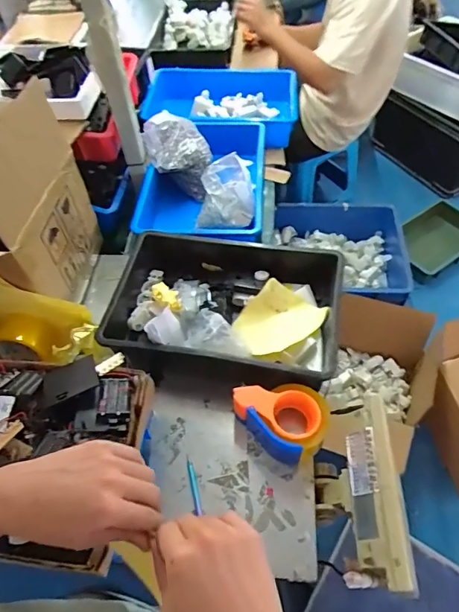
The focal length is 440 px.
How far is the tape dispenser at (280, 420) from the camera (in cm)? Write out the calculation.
Edges: (234, 412), (329, 412)
Physical size ≈ 15.3 cm
Size in pixels = 329 - 234 = 95 px
Depth = focal length × physical size / size in pixels = 440 × 15.3 / 95 = 70.9 cm
